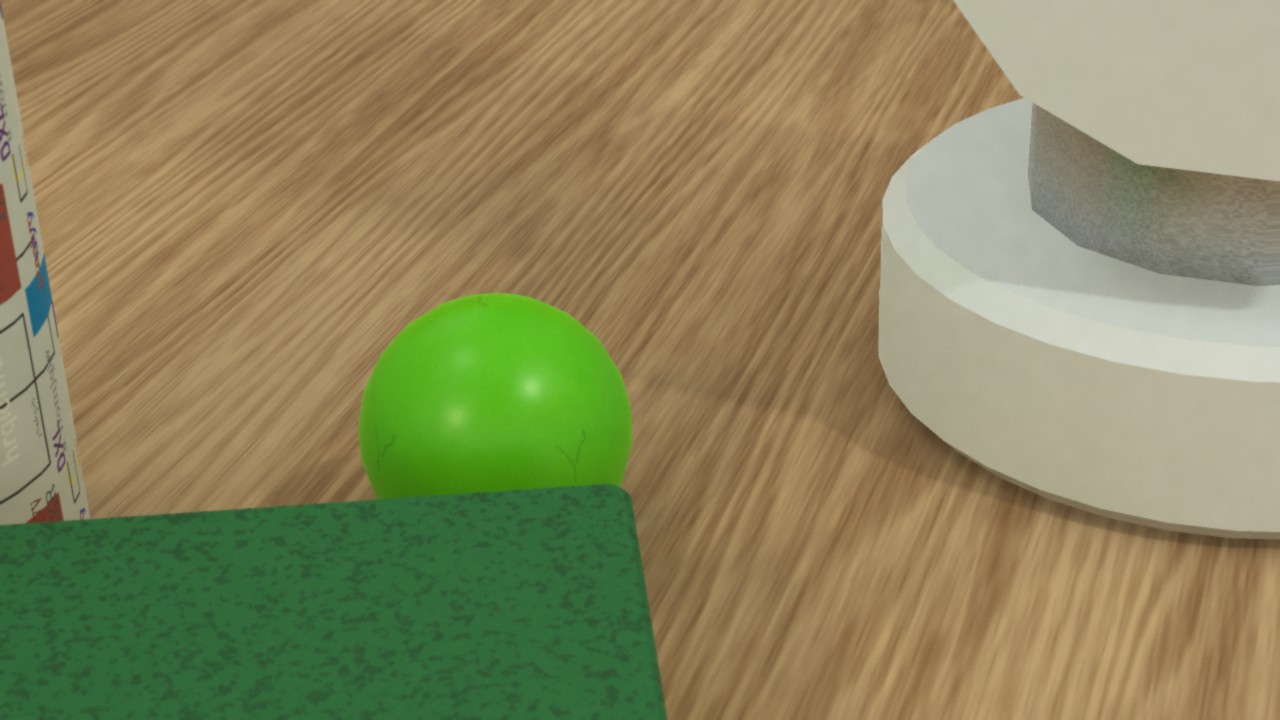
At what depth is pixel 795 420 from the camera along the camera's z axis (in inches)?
14.92

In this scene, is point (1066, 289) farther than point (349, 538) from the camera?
Yes

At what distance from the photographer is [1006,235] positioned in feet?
1.191

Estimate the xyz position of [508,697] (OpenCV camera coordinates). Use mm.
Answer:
(-16, 40, 253)

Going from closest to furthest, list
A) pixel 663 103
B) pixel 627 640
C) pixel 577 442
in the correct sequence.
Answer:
1. pixel 627 640
2. pixel 577 442
3. pixel 663 103

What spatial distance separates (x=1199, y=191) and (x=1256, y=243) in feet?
0.041

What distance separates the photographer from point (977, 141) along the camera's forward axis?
15.75 inches

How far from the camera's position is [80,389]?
1.299 ft

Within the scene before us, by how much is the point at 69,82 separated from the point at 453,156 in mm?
116

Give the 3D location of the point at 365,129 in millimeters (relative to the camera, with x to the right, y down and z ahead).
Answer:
(-66, -55, 507)

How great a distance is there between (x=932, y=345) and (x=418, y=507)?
0.354 feet

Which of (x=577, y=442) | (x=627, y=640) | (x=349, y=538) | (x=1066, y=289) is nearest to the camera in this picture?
(x=627, y=640)

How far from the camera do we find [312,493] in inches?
14.21

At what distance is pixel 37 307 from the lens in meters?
0.312

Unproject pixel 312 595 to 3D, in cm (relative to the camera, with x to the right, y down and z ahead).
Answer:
(-4.2, 3.0, 27.3)

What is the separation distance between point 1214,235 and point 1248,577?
0.055 metres

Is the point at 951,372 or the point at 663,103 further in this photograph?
the point at 663,103

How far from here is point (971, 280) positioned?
1.148 feet

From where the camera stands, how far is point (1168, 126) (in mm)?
321

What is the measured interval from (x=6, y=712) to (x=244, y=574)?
0.122 feet

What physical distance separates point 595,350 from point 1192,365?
0.092 m

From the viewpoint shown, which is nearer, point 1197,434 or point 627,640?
point 627,640

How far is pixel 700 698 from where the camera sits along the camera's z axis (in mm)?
308
